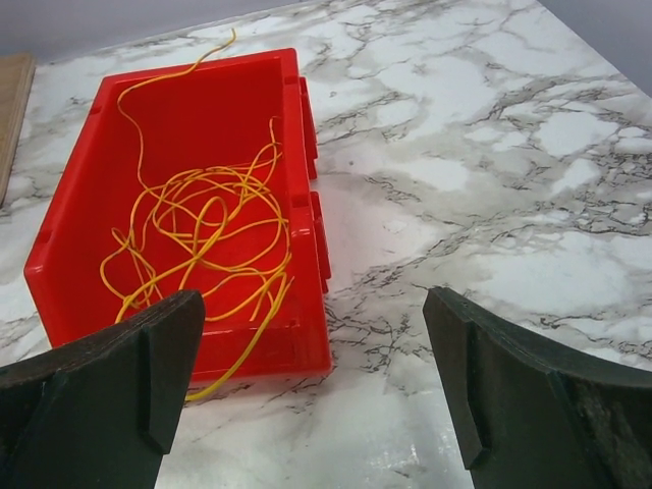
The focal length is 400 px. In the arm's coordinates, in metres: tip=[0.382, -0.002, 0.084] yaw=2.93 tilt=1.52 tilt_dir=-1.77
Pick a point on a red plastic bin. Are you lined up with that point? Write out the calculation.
Red plastic bin: at (202, 119)
Going straight down, the gripper lands at: (321, 327)
Gap right in the picture ≈ -0.074 m
Gap up in the picture ≈ 0.141 m
Picture right, in the arm's axes = (cos(yaw), sin(yaw)) = (cos(2.93), sin(2.93)) = (-0.978, 0.210)
Picture up, in the arm's axes = (-sin(yaw), cos(yaw)) = (-0.210, -0.978)
Move = gap right × picture right + gap up × picture up = -0.074 × (-0.978, 0.210) + 0.141 × (-0.210, -0.978) = (0.043, -0.153) m
Target = tip + move = (0.382, -0.002) + (0.043, -0.153) = (0.425, -0.155) m
Distance to move = √(0.043² + (-0.153)²) = 0.159 m
Lined up (within 0.02 m)? 0.159 ≥ 0.02, so no
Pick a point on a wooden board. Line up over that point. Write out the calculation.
Wooden board: at (16, 66)
Going straight down, the gripper lands at: (321, 327)
Gap right in the picture ≈ -0.314 m
Gap up in the picture ≈ 0.312 m
Picture right, in the arm's axes = (cos(yaw), sin(yaw)) = (cos(2.93), sin(2.93)) = (-0.978, 0.210)
Picture up, in the arm's axes = (-sin(yaw), cos(yaw)) = (-0.210, -0.978)
Move = gap right × picture right + gap up × picture up = -0.314 × (-0.978, 0.210) + 0.312 × (-0.210, -0.978) = (0.242, -0.371) m
Target = tip + move = (0.382, -0.002) + (0.242, -0.371) = (0.624, -0.373) m
Distance to move = √(0.242² + (-0.371)²) = 0.443 m
Lined up already (within 0.02 m)? 0.443 ≥ 0.02, so no
